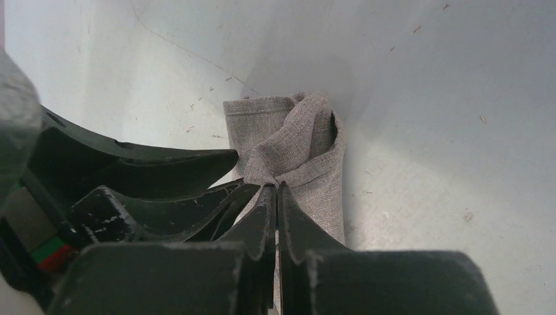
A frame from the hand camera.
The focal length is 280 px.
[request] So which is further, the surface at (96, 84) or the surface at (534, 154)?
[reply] The surface at (96, 84)
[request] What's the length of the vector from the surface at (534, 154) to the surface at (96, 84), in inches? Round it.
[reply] 14 inches
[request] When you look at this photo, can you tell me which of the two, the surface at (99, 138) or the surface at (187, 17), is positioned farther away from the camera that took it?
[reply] The surface at (187, 17)
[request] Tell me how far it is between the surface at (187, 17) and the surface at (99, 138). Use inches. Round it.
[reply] 6 inches
